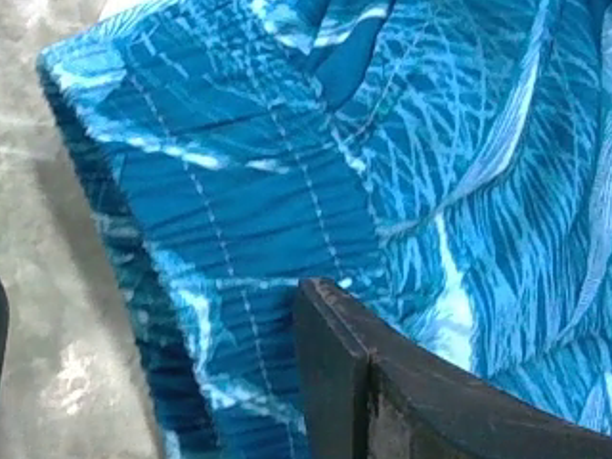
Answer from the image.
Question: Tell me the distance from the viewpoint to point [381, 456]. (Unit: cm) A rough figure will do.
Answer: 9 centimeters.

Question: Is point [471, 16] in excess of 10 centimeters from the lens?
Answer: Yes.

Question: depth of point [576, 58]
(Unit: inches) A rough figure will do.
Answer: 7 inches.

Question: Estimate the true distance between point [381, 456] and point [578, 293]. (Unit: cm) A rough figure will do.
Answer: 10 centimeters.

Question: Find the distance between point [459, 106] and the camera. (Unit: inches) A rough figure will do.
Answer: 6 inches.

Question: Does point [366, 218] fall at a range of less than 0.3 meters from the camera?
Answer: Yes.

